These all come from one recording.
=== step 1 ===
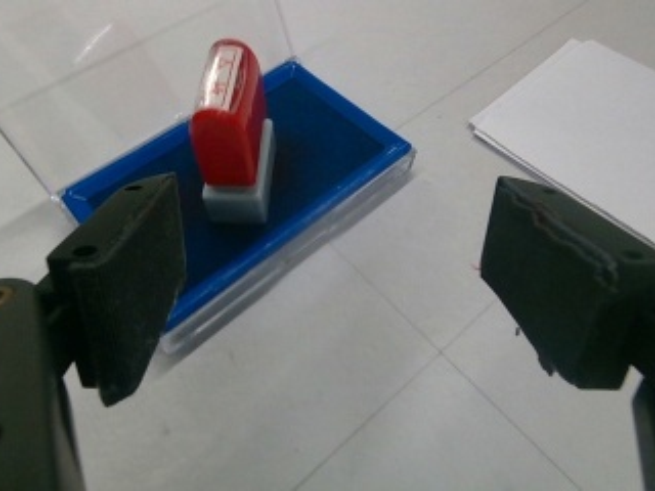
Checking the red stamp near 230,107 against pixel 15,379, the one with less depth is pixel 15,379.
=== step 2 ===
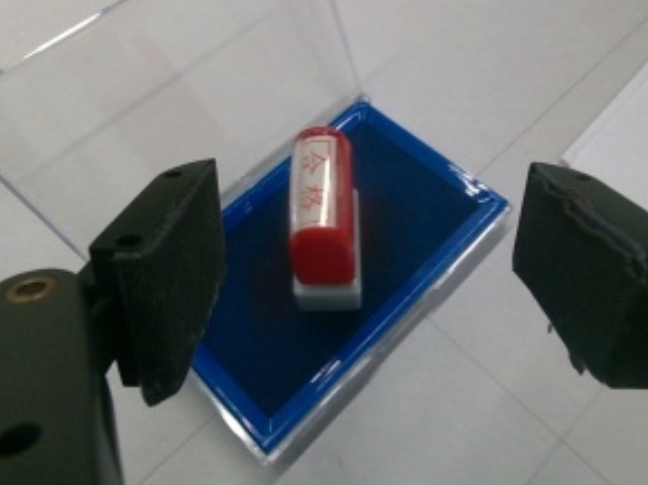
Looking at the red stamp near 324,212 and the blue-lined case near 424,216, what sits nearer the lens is the red stamp.
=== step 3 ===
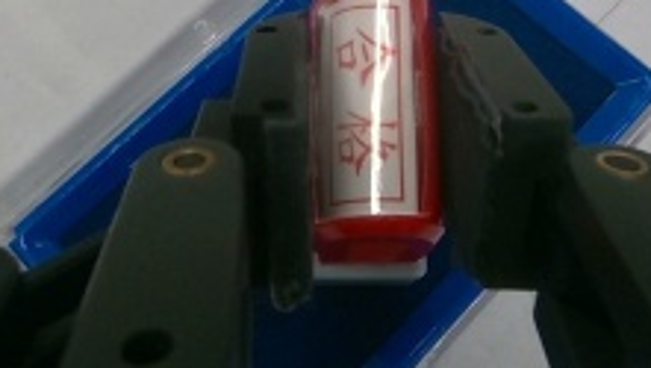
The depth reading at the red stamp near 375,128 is 10.0 cm.
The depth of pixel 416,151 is 10.1 cm.
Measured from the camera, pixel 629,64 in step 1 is 25.3 cm away.
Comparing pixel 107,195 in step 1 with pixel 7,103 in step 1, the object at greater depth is pixel 7,103 in step 1.
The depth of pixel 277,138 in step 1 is 20.6 cm.
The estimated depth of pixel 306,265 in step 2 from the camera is 15.1 cm.
